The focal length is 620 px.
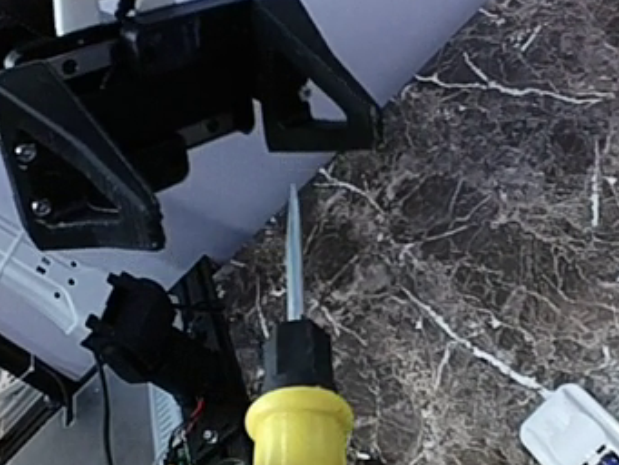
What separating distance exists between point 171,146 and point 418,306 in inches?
12.37

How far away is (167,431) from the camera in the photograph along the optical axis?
627 mm

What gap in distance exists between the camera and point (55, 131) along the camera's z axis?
0.170 m

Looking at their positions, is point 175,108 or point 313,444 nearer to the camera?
point 313,444

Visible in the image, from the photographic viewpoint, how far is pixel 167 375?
1.961 feet

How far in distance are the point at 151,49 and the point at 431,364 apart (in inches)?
13.01

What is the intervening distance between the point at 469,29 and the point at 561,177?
30.5 centimetres

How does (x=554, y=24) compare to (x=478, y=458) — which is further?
(x=554, y=24)

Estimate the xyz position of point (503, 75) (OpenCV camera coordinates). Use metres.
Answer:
(0.201, -0.159, 0.605)

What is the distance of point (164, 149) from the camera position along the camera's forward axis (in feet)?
0.797

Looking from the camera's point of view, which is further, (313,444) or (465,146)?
(465,146)

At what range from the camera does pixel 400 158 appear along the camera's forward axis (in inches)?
25.48

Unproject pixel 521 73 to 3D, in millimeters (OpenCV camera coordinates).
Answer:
(214, -156, 585)

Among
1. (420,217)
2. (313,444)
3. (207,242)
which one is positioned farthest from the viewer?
(207,242)

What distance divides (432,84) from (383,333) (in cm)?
31.8

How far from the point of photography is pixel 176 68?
0.769 ft

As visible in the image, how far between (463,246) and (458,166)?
10.0 cm

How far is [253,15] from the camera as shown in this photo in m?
0.236

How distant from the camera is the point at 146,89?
233mm

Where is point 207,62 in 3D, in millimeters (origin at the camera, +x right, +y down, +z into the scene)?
(-41, -69, 244)

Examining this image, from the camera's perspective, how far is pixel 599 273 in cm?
39.9

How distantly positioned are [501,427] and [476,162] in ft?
0.859

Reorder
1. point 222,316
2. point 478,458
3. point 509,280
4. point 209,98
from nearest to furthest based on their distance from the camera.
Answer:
point 209,98 < point 478,458 < point 509,280 < point 222,316
